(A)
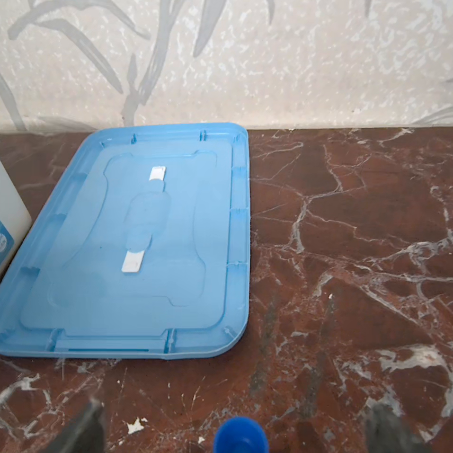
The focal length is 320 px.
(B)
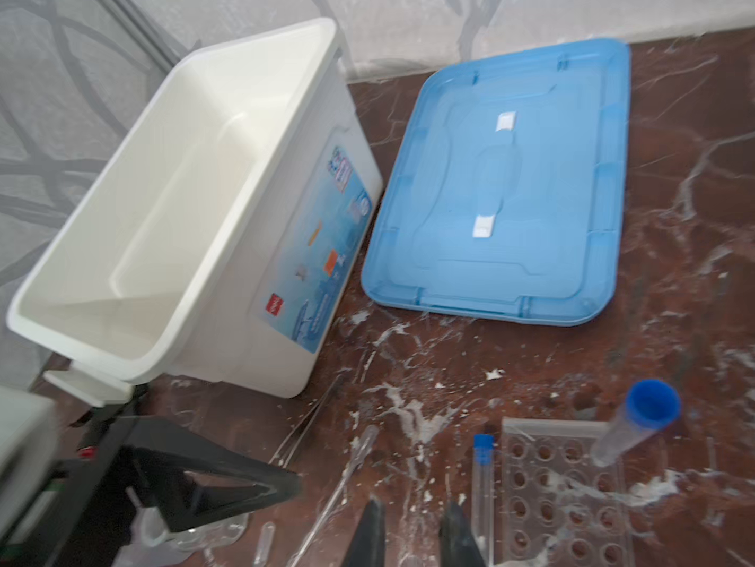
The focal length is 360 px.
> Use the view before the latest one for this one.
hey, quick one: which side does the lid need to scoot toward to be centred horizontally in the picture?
right
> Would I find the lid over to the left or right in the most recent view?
right
